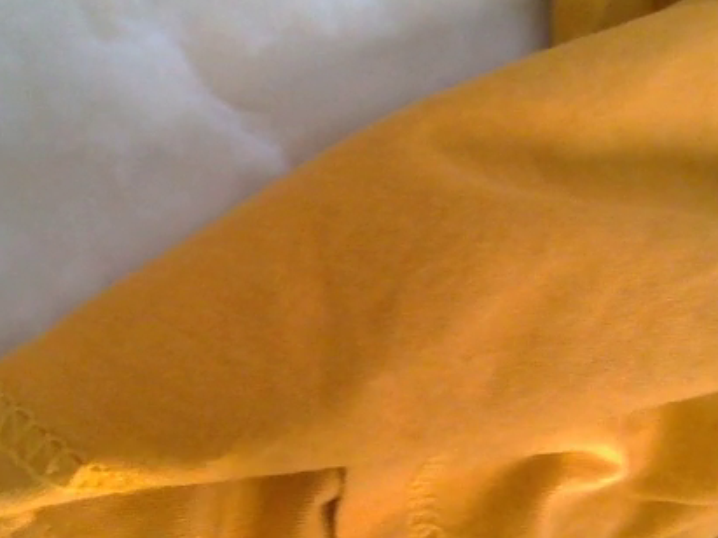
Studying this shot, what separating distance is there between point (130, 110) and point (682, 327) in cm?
8.8

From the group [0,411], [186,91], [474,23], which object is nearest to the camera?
[0,411]

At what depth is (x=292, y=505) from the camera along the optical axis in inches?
4.50

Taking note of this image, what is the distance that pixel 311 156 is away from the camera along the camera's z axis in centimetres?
12.2

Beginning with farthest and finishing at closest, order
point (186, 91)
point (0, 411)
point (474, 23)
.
1. point (474, 23)
2. point (186, 91)
3. point (0, 411)

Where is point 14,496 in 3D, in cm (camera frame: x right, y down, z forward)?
(-4.5, 3.0, 8.3)

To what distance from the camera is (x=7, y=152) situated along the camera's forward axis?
0.10 metres

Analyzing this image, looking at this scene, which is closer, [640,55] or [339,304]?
[339,304]

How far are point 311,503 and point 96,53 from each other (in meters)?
0.08

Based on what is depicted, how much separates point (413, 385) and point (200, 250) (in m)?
0.04

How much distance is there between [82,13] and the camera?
10.2 centimetres

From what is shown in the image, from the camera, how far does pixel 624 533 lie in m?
0.15

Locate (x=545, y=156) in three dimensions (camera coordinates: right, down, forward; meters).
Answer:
(0.029, -0.017, 0.114)

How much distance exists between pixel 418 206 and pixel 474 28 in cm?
5.2

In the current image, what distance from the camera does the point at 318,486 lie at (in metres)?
0.12

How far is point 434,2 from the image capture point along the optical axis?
0.13 meters

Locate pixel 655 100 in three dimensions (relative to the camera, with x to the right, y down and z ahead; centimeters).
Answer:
(4.8, -2.7, 12.1)

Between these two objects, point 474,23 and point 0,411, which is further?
point 474,23

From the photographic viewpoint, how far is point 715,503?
0.14m

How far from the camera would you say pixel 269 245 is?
10.0 cm

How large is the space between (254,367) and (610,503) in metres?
0.09

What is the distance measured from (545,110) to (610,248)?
0.03 metres
